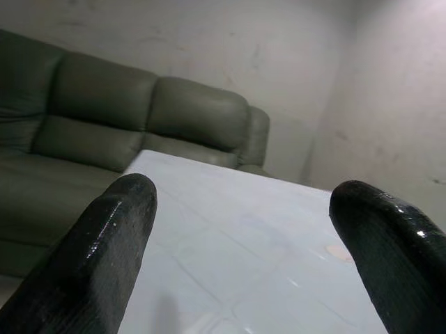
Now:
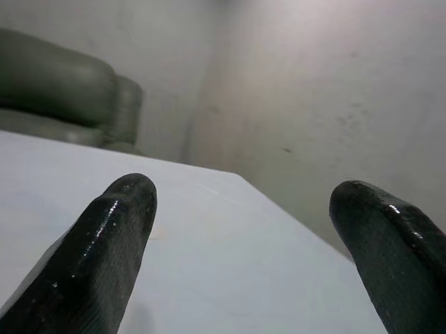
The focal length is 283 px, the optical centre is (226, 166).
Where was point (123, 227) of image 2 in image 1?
on the gripper
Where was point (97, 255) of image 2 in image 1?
on the gripper
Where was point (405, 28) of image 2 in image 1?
out of view
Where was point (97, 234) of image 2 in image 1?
on the gripper
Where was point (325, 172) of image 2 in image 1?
out of view
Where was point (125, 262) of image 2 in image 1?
on the gripper
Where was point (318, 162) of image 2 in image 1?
out of view
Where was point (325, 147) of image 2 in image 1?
out of view
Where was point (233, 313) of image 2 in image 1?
out of view
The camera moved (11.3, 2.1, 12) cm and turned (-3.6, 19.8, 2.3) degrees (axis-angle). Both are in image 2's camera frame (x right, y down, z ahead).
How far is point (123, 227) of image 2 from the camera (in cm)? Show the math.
Match in image 1: it moves with the camera, so can't triangulate
Estimated depth: about 7.1 cm
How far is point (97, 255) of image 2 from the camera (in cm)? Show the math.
Match in image 1: it moves with the camera, so can't triangulate
Estimated depth: about 5.9 cm
